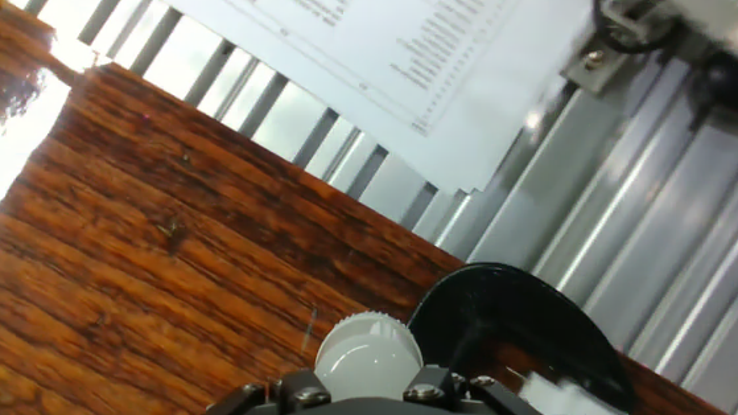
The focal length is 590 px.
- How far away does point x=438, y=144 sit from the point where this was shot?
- 38.1 centimeters from the camera.
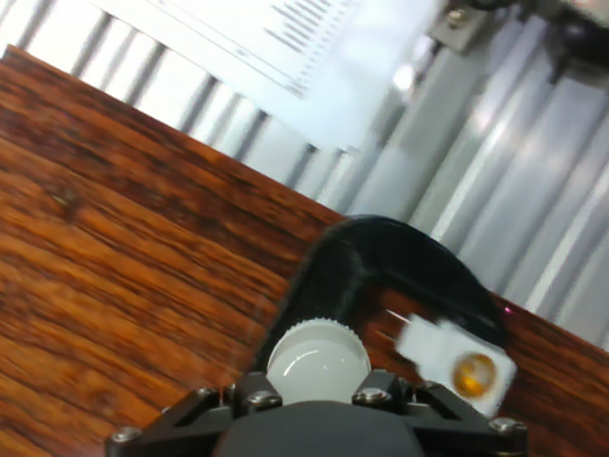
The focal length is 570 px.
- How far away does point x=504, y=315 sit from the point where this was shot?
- 38.9 centimeters from the camera.
